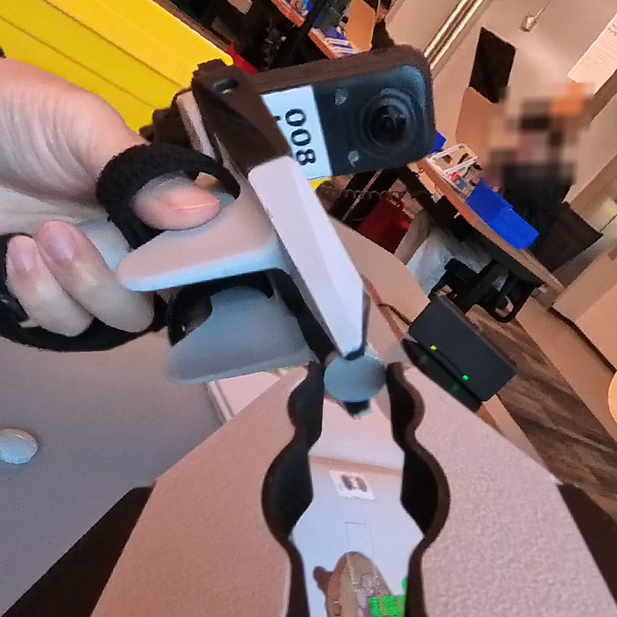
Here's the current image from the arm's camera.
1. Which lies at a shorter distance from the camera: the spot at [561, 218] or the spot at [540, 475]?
spot at [540, 475]
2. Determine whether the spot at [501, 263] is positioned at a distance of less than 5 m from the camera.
yes
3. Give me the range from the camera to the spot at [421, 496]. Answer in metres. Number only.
0.097
